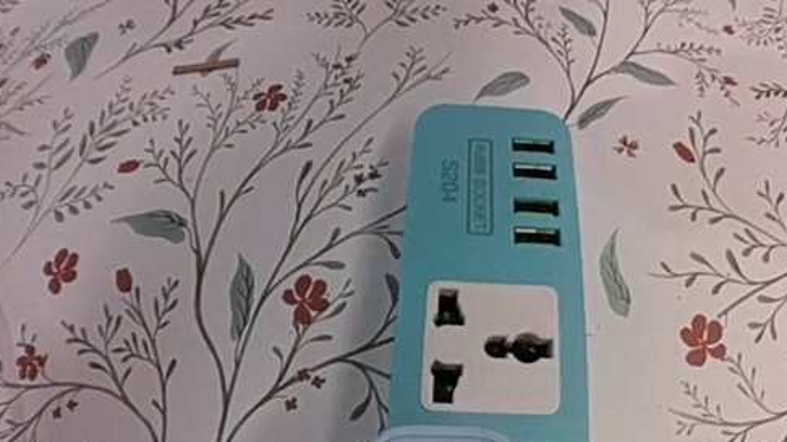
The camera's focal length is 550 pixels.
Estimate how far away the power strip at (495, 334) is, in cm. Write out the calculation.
Real size ≈ 4.8 cm
Edge pixels: (397, 334), (585, 334)
Size in the image = 585 - 397 = 188 px
Distance from the camera = focal length × real size / size in the image = 550 × 4.8 / 188 = 14.0 cm
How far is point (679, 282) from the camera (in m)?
0.180
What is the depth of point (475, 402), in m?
0.129
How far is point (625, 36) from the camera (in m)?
0.237
